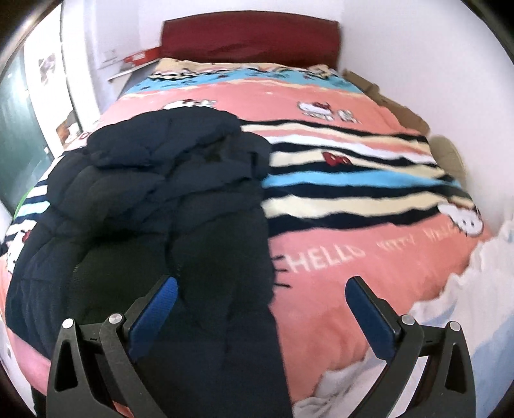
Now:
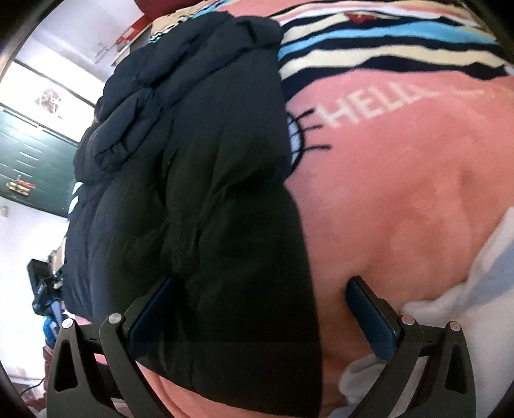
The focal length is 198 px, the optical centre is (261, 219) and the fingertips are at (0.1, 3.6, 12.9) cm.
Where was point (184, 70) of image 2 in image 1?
[194, 173]
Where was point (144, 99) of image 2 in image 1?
[158, 185]
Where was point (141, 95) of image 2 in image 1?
[157, 181]
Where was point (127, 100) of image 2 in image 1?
[141, 176]
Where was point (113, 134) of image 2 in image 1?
[125, 206]
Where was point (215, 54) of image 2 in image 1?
[223, 174]
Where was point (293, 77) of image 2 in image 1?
[274, 220]
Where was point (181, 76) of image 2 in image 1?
[190, 177]
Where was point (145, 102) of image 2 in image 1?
[157, 188]
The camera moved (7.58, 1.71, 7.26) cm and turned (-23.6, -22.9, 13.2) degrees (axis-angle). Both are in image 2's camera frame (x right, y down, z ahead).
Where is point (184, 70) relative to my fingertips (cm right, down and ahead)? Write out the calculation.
In image 1: (194, 173)
Lens distortion: too large to triangulate
Estimated depth ≈ 17.0 cm
Right of the camera ≈ -9.1 cm
Down from the camera ≈ -17.5 cm
From the fingertips = (right, down, depth) - fingertips = (-9.1, -17.5, 17.0) - (0.1, 3.6, 12.9) = (-9.2, -21.1, 4.1) cm
Between the fingers? no
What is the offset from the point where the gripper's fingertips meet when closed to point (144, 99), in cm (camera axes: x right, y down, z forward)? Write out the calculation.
In image 1: (158, 185)
Lens distortion: too large to triangulate
Estimated depth ≈ 17.2 cm
Right of the camera ≈ -13.8 cm
Down from the camera ≈ -14.2 cm
From the fingertips = (right, down, depth) - fingertips = (-13.8, -14.2, 17.2) - (0.1, 3.6, 12.9) = (-13.9, -17.8, 4.3) cm
Between the fingers? no
